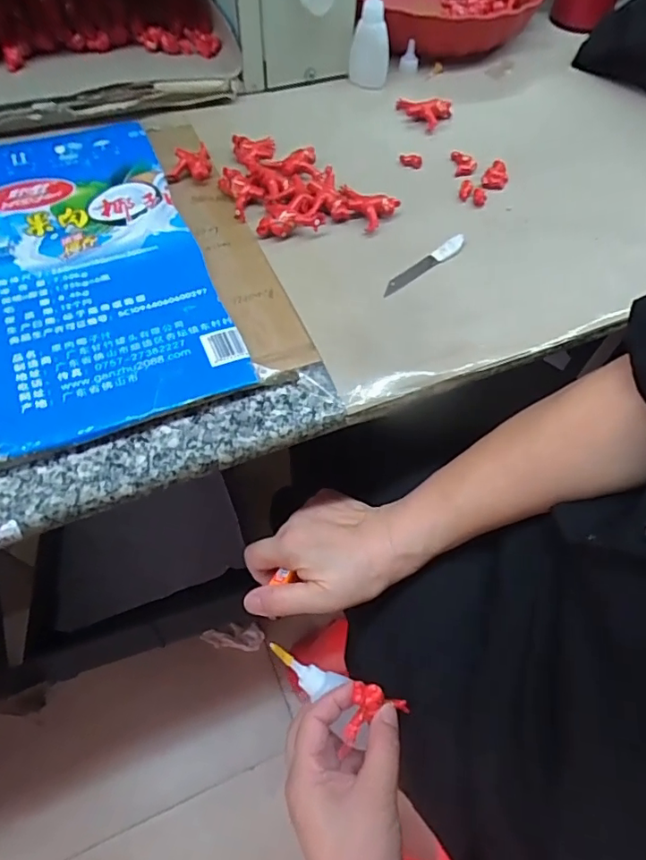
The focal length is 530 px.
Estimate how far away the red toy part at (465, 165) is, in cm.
43.6
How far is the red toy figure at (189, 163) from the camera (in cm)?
41.5
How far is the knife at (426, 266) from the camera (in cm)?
36.7
